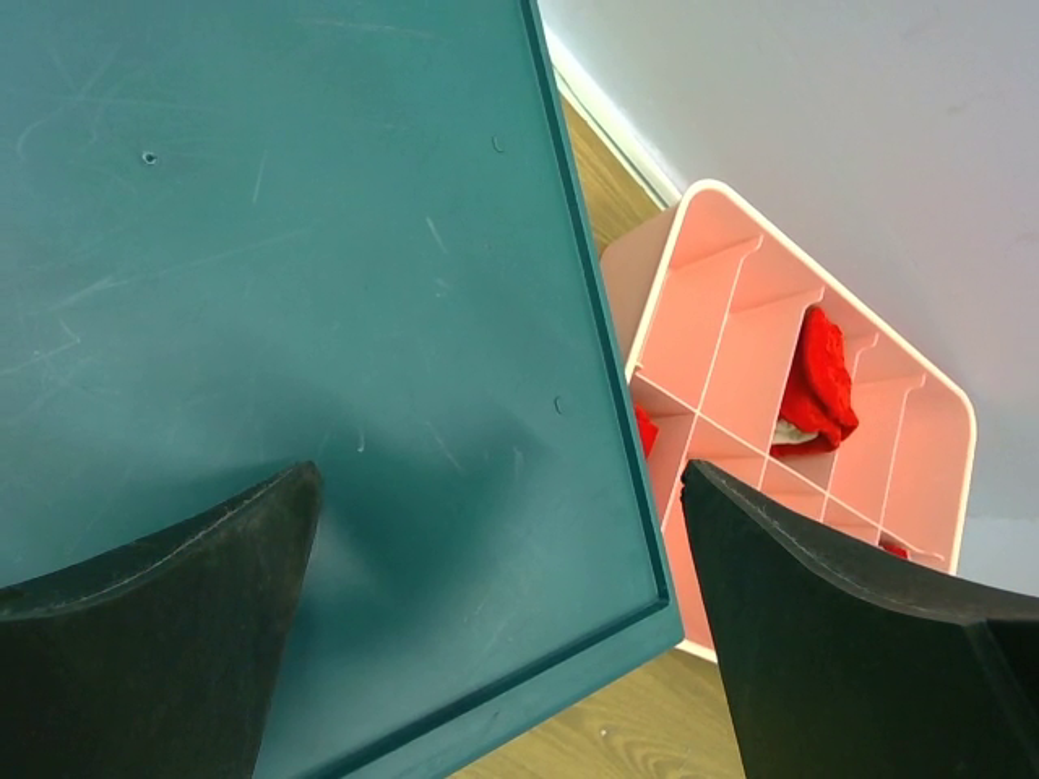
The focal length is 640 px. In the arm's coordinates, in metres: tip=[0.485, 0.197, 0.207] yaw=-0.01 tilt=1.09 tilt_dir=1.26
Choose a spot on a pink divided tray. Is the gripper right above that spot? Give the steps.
Pink divided tray: at (711, 291)
Going straight down, the gripper lands at: (452, 478)
Error right in the picture ≈ 0.214 m
Error up in the picture ≈ 0.111 m
Picture right, in the arm's axes = (cos(yaw), sin(yaw)) = (cos(-0.01), sin(-0.01)) = (1.000, -0.010)
Picture up, in the arm's axes = (-sin(yaw), cos(yaw)) = (0.010, 1.000)
Move = error right * picture right + error up * picture up = 0.214 * (1.000, -0.010) + 0.111 * (0.010, 1.000) = (0.215, 0.109) m
Target = tip + move = (0.485, 0.197) + (0.215, 0.109) = (0.700, 0.306) m
Distance to move = sqrt(0.215^2 + 0.109^2) = 0.241 m
Lined up (within 0.02 m)? 0.241 >= 0.02, so no
